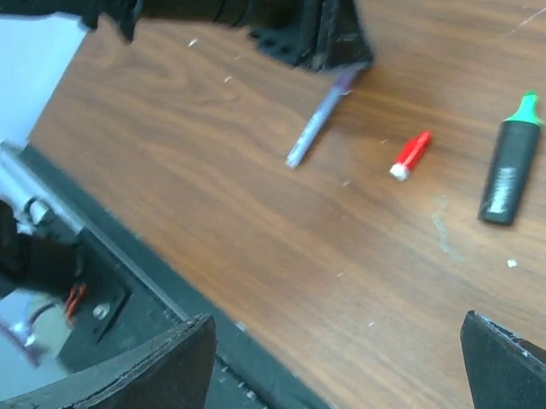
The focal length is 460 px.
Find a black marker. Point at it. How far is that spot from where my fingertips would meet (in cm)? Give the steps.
Where the fingertips would meet: at (336, 323), depth ~ 14.9 cm
Black marker: at (511, 170), depth ~ 31.3 cm
Ahead = object depth - fingertip depth = 31.3 - 14.9 = 16.4 cm
Right of the fingertips ~ 11.9 cm
Down from the fingertips ~ -8.5 cm
Total distance = sqrt(ahead**2 + right**2 + down**2) = sqrt(16.4**2 + 11.9**2 + (-8.5)**2) = 22.0 cm
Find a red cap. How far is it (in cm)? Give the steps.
Position in the image: (412, 154)
Edges: (395, 176), (426, 131)
Apparent size = sqrt((426 - 395)**2 + (176 - 131)**2) = 55 px
True size ~ 4.2 cm
Distance from the camera = focal length * true size / apparent size = 460 * 4.2 / 55 = 35.1 cm
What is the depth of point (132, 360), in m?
0.100
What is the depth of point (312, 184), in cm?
40.4
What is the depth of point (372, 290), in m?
0.356
